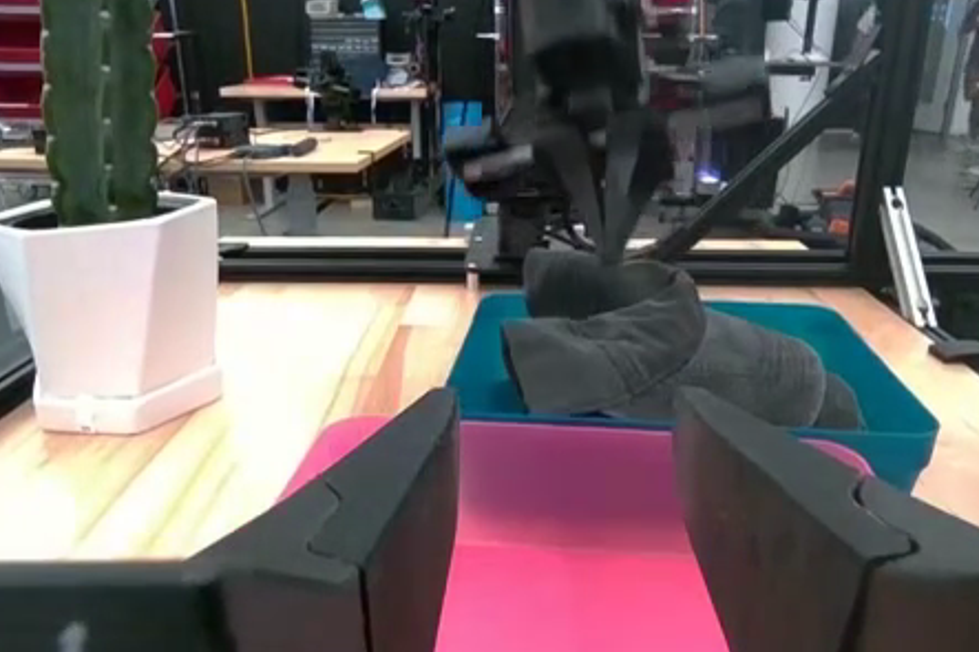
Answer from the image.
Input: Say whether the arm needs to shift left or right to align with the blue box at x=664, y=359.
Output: right
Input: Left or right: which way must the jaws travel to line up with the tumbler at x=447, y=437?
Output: This image doesn't seem to have a tumbler in it.
